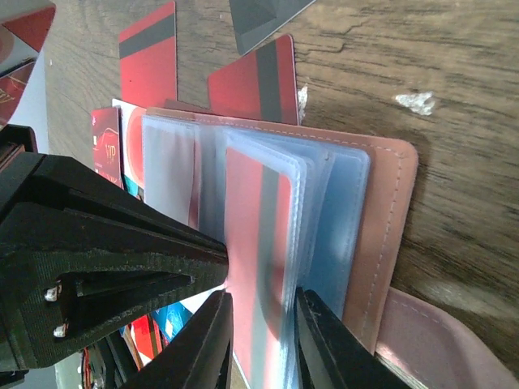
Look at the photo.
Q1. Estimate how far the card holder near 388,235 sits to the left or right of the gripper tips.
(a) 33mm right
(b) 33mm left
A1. a

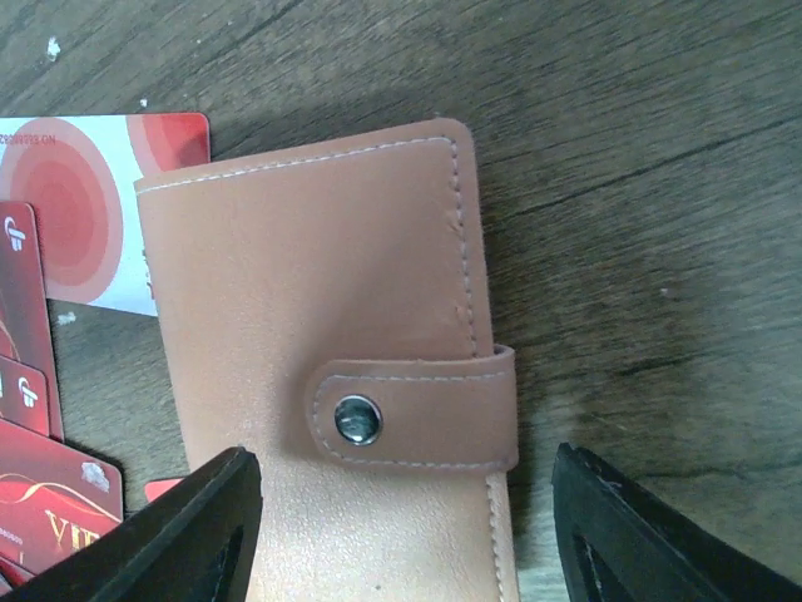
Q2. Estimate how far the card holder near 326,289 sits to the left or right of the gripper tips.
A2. 16mm left.

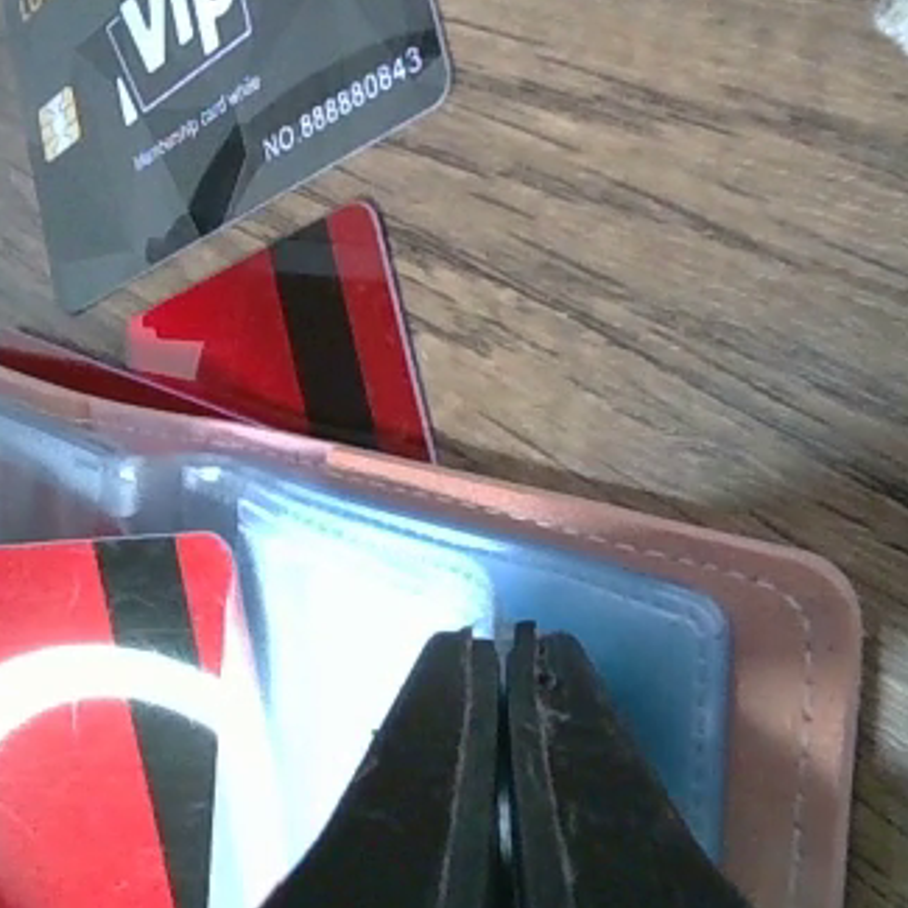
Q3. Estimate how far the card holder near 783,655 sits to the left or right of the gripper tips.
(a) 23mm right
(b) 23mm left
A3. a

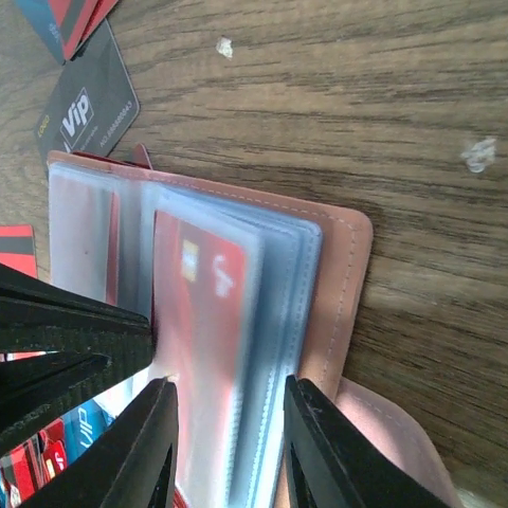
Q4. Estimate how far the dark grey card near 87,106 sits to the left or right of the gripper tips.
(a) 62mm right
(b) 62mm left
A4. b

